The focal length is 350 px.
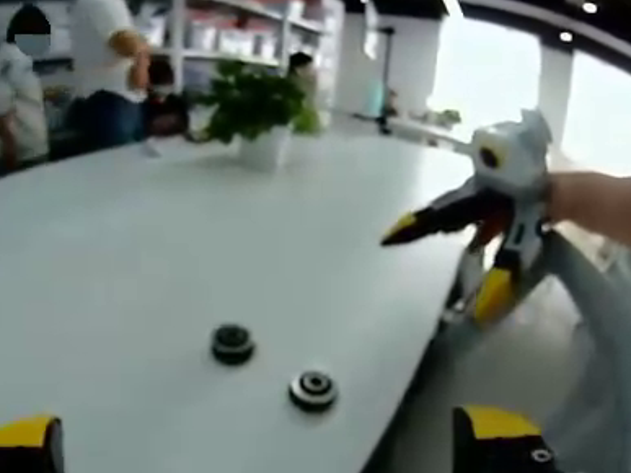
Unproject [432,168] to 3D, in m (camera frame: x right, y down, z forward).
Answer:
(0.481, -0.273, 1.332)

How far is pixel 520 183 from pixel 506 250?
6.0cm

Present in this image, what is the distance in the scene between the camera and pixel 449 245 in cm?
65.5

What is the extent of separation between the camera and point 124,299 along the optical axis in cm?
37.3

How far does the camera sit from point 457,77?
174.13 inches

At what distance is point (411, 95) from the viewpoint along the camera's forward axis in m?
4.798

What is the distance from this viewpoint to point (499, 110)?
4282mm

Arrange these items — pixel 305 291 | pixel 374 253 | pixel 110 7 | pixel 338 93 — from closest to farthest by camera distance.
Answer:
pixel 305 291 < pixel 374 253 < pixel 110 7 < pixel 338 93

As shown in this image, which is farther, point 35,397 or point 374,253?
point 374,253

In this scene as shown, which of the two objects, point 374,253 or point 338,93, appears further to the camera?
point 338,93

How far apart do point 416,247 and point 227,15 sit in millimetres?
3282

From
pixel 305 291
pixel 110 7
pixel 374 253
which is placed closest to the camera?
pixel 305 291

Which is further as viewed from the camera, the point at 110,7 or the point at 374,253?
the point at 110,7

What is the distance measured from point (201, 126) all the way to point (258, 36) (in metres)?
2.383

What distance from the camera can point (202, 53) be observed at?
243.6 centimetres

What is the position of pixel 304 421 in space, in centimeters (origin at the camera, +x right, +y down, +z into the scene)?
(-0.5, 15.8, 26.8)

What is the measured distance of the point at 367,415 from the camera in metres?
0.282

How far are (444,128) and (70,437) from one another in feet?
14.868

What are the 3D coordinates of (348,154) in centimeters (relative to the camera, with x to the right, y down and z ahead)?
(13.3, -32.0, 132.7)

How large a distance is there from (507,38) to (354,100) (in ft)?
8.735

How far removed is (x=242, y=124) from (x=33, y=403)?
830 mm

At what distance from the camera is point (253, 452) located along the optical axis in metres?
0.232

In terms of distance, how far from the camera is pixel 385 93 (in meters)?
2.123
